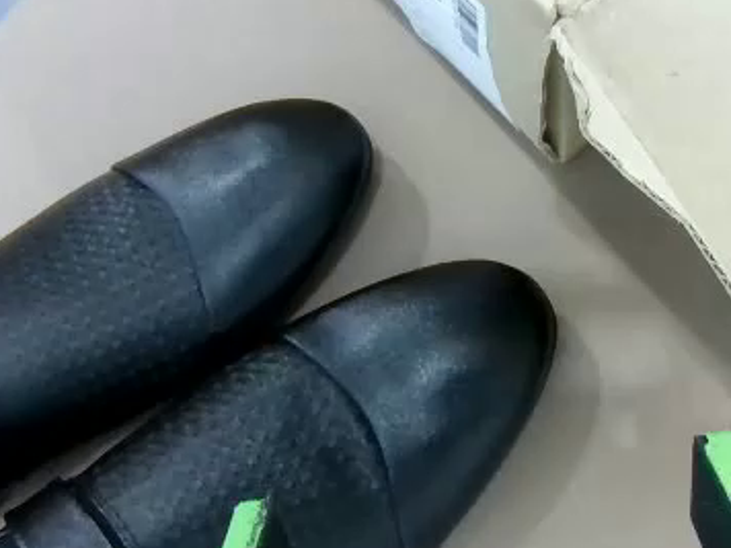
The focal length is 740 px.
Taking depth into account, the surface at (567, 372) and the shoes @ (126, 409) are 5.7 inches apart.
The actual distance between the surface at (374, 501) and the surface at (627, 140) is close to 5.3 inches.
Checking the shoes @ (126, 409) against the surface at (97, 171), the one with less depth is the shoes @ (126, 409).
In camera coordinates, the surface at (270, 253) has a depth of 9.2 inches.
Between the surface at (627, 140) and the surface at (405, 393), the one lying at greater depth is the surface at (405, 393).
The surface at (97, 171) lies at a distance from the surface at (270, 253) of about 4.1 inches.
